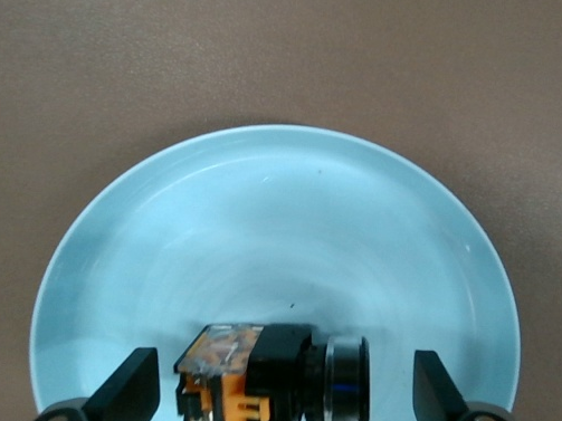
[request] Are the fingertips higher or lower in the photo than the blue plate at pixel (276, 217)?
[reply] lower
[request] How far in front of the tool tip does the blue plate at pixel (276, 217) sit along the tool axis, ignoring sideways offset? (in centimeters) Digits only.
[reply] 0.9
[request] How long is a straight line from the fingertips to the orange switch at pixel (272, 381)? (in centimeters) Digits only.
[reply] 1.7
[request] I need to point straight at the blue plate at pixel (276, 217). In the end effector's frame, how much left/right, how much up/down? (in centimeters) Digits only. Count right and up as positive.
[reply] [-0.4, 5.9]
